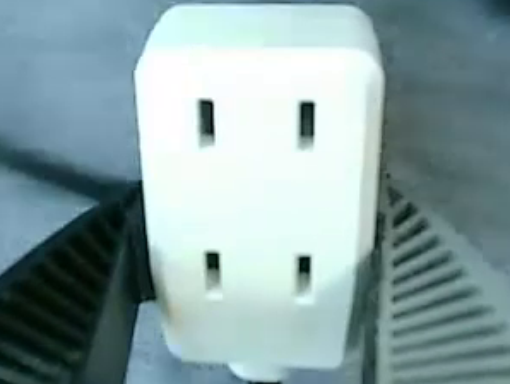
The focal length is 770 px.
How wide does the hand have to open to take the white outlet socket near x=257, y=174?
I'd say 0.033m.
